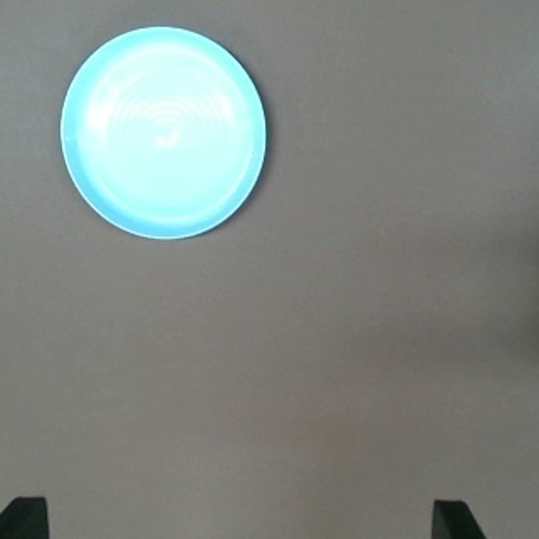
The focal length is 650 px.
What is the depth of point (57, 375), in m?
0.65
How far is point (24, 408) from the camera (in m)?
0.66
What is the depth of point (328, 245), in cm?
60.7
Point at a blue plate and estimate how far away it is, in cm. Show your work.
Position in the image: (167, 133)
Opposite edges: (164, 27), (164, 239)
Size in pixels = 239 - 27 = 212 px
Real size ≈ 18.4 cm
Depth = focal length × real size / size in pixels = 650 × 18.4 / 212 = 56.4 cm
